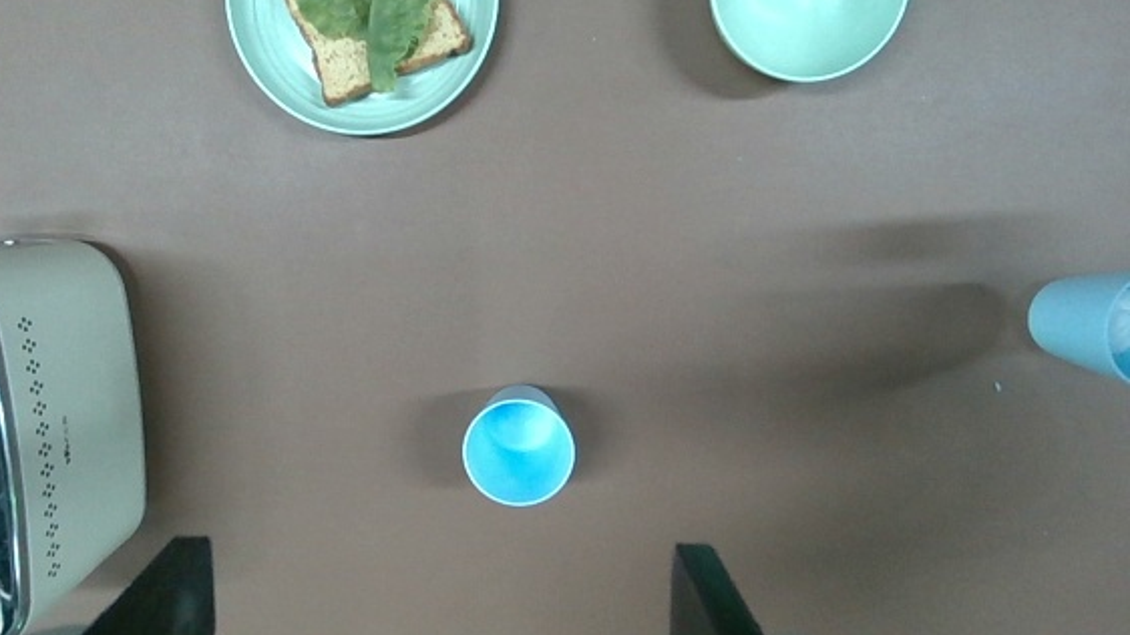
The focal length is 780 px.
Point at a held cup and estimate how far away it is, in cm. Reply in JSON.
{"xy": [1086, 330], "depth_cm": 51.0}
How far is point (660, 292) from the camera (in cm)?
60.5
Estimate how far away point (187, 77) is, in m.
0.593
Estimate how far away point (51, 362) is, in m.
0.494
